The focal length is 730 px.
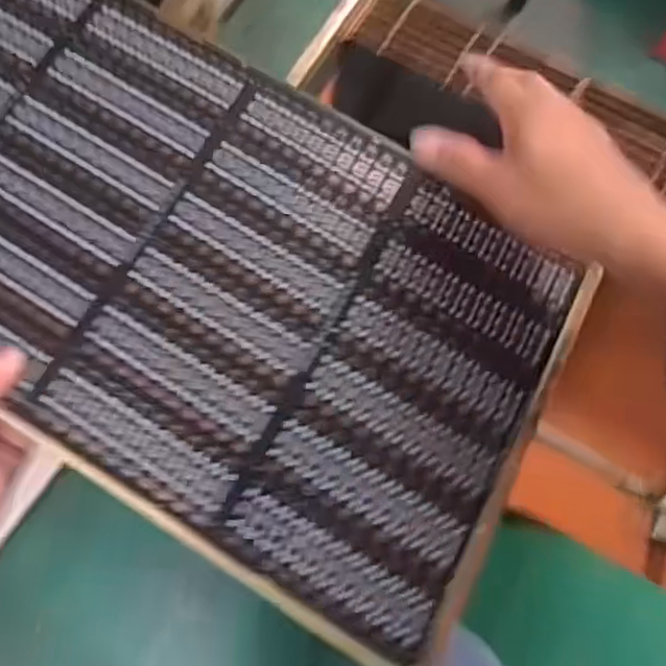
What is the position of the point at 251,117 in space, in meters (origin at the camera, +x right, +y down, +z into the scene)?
(-0.054, -0.140, 0.442)

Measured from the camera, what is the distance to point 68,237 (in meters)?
0.41

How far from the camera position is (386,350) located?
0.43 meters

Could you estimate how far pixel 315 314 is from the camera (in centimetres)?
42.9

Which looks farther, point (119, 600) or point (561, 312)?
point (119, 600)

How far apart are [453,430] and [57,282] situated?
0.24 meters

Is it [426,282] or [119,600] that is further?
[119,600]

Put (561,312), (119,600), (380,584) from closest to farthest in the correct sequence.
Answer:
(380,584), (561,312), (119,600)

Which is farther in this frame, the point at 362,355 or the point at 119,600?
the point at 119,600

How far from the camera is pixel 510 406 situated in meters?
0.44

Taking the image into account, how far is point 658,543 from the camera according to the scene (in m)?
0.94

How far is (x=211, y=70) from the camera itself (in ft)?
1.46

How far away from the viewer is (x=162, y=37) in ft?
1.46

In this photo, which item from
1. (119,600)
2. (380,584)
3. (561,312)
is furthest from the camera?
(119,600)

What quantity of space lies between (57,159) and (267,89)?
139 millimetres

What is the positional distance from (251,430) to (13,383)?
0.13 metres

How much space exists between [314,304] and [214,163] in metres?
0.11

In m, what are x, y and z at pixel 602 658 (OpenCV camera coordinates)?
(0.416, 0.488, 1.327)

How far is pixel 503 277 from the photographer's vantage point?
452 mm

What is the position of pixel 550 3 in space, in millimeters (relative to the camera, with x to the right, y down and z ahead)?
(475, -736, 1540)

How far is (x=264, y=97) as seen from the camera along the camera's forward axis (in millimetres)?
446

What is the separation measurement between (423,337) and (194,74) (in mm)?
219

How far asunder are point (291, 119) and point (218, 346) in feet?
0.49
